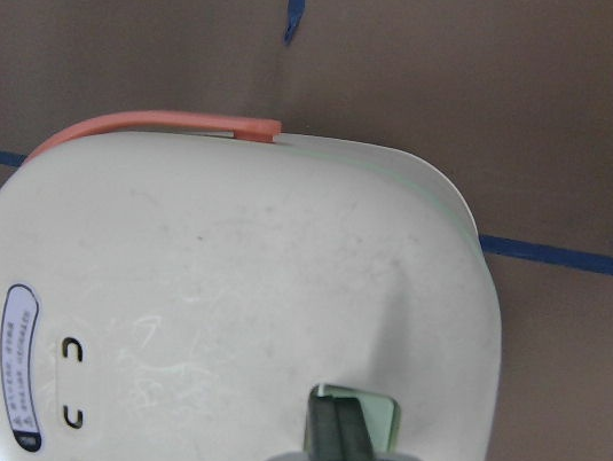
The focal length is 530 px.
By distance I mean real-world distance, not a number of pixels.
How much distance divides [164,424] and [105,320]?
1.49 inches

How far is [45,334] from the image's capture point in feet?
0.568

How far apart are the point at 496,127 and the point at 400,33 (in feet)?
0.245

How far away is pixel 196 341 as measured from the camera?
0.157 meters

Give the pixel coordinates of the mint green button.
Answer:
(374, 413)

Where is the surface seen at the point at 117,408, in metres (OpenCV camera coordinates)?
(-0.061, 0.058, 0.170)

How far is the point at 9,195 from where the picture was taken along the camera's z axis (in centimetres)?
17.5

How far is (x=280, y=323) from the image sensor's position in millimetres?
149

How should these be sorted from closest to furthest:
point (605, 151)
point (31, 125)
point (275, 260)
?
1. point (275, 260)
2. point (605, 151)
3. point (31, 125)

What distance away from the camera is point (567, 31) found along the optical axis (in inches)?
10.76

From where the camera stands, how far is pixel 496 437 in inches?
12.99

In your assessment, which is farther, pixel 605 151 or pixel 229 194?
pixel 605 151

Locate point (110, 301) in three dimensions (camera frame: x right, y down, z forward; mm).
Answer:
(-61, 22, 163)

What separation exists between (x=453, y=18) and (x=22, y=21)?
11.41 inches

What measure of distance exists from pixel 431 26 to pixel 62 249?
22.5 cm

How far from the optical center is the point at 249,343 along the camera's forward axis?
0.152 m

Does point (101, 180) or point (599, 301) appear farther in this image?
point (599, 301)

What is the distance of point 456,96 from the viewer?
0.968ft
